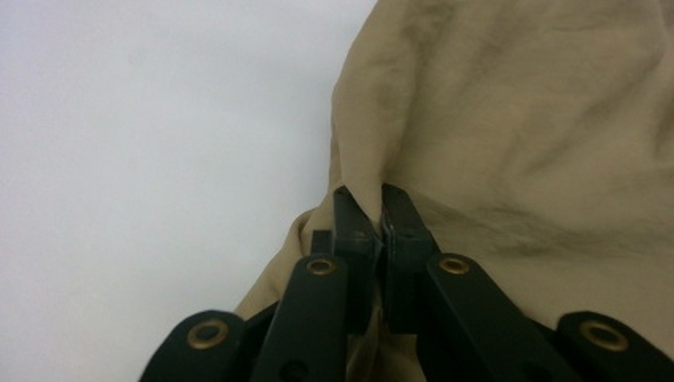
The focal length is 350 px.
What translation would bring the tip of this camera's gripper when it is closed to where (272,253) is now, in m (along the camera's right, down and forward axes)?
(-0.031, 0.016, 0.010)

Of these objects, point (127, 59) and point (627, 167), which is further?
point (127, 59)

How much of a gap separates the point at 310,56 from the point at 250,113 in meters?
0.033

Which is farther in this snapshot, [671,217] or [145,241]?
[145,241]

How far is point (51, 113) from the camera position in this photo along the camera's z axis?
0.470 feet

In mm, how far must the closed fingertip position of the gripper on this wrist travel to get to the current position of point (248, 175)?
46

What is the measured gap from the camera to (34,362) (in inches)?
4.81

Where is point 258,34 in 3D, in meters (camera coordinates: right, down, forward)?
(-0.032, -0.064, 0.142)

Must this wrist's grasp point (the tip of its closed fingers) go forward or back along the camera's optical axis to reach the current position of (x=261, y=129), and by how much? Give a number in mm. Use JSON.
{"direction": "forward", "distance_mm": 20}

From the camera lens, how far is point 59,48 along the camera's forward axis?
150 mm

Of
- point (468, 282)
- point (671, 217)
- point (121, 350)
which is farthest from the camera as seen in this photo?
point (121, 350)

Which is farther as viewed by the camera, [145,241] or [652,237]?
[145,241]

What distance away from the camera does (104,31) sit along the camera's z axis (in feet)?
0.490

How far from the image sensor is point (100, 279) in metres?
0.126

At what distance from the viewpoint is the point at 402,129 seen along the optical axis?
106 mm

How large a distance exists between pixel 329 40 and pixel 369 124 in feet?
0.196

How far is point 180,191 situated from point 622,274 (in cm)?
14.4

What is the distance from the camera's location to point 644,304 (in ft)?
0.301

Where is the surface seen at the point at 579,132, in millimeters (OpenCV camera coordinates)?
(74, -17, 104)

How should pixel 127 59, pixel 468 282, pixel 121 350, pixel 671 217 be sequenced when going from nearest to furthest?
pixel 468 282 < pixel 671 217 < pixel 121 350 < pixel 127 59

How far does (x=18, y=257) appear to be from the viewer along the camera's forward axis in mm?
131

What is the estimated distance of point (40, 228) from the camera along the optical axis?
133mm

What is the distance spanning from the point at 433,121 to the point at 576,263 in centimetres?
5.9

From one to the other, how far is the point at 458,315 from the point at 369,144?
0.052 meters

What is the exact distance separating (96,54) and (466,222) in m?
0.163

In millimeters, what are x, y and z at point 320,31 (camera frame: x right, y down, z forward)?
(-6, -64, 139)

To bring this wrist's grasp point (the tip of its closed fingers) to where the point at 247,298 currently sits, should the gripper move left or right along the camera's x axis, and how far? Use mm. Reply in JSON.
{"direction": "left", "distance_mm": 33}
